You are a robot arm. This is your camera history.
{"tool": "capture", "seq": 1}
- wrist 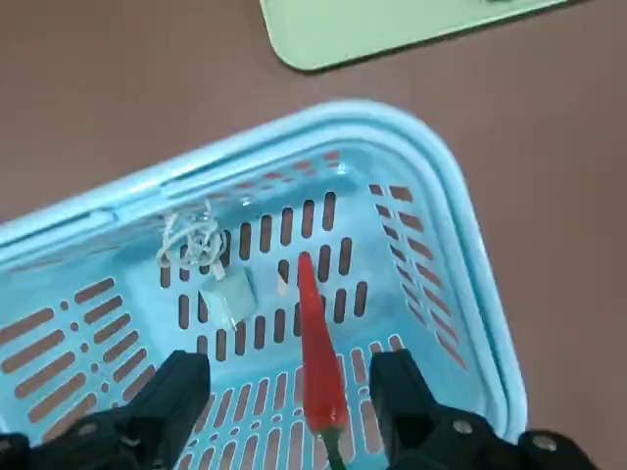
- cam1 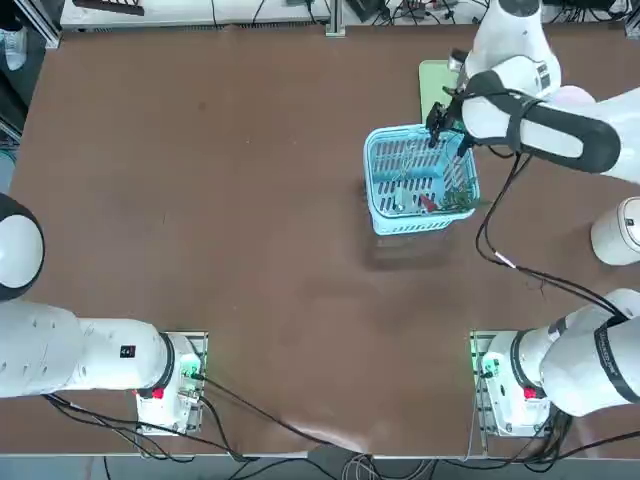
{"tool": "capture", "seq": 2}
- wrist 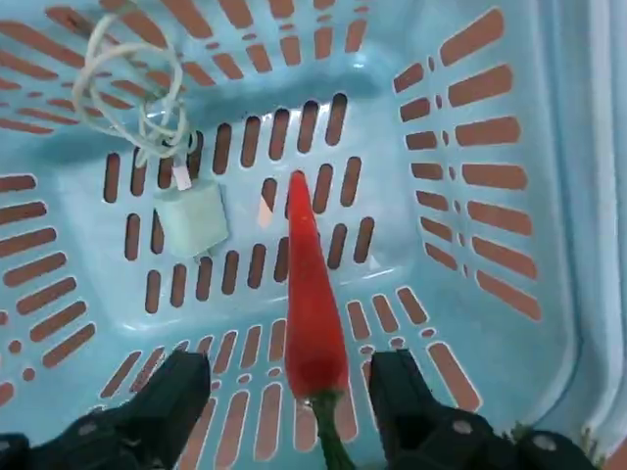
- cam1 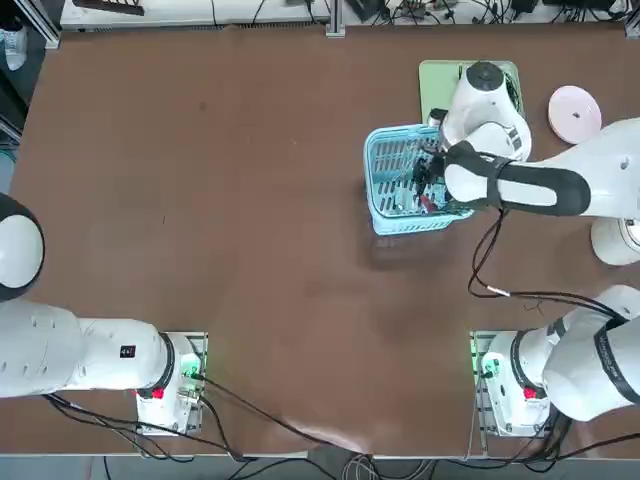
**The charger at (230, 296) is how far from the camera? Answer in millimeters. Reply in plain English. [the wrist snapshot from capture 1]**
351 millimetres from the camera.

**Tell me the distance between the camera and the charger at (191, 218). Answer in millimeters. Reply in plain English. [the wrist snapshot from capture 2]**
Roughly 259 millimetres from the viewpoint.

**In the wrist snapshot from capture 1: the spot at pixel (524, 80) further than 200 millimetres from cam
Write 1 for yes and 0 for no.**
1

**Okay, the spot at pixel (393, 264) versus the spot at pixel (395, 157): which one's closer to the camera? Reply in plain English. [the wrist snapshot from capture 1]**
The closer one is the spot at pixel (395, 157).

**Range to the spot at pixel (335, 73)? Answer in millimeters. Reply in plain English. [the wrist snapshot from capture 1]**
Depth: 345 millimetres.

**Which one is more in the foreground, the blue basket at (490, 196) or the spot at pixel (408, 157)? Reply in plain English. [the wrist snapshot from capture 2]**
Looks like the blue basket at (490, 196).

